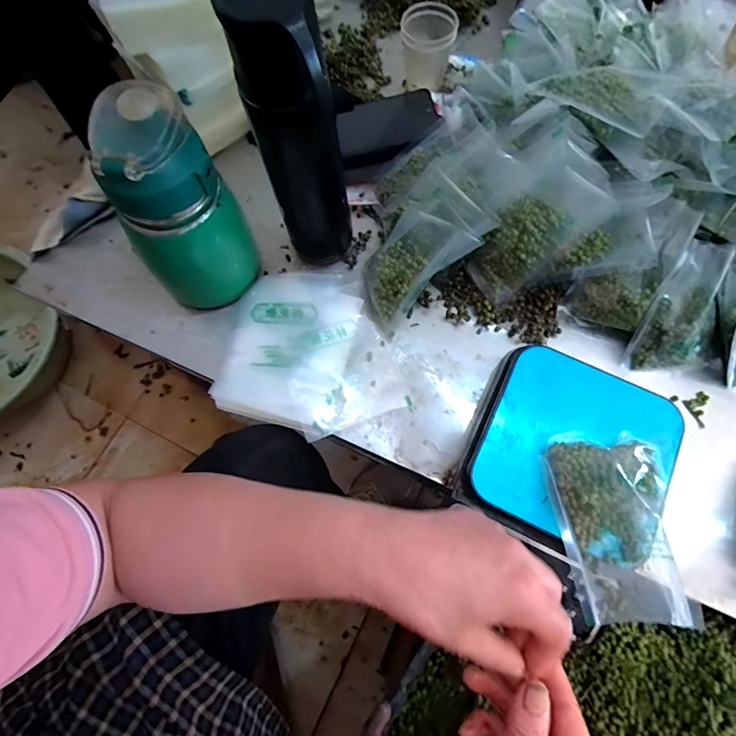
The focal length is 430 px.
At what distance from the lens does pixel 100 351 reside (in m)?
0.957

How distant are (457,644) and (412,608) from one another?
0.114 feet

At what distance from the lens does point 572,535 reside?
1.039 ft

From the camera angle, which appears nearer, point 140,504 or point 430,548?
point 430,548

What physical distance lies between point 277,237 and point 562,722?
48.6 cm

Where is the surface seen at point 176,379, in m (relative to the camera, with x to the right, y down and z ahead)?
(-0.405, 0.025, 0.901)

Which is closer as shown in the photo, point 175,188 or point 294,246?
point 175,188

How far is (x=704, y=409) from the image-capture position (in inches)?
16.15

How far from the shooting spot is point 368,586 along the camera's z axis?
0.233 m

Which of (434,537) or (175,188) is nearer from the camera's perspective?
(434,537)

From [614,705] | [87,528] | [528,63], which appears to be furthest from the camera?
[528,63]

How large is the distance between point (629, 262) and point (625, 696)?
379 millimetres

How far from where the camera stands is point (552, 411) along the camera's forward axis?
36.1cm

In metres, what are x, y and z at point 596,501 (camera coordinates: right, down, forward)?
(0.169, 0.099, 0.314)

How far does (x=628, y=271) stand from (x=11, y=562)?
0.499 metres

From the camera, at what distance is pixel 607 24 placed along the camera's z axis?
473mm

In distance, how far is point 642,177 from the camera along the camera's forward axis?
35.9 cm

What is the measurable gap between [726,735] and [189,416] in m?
0.880

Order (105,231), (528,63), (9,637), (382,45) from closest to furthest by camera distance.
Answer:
1. (9,637)
2. (528,63)
3. (105,231)
4. (382,45)

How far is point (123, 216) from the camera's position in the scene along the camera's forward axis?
0.357 metres

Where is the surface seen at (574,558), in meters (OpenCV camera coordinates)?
(0.153, 0.141, 0.315)

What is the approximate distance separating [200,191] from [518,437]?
1.075 ft

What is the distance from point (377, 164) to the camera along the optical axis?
48.2cm
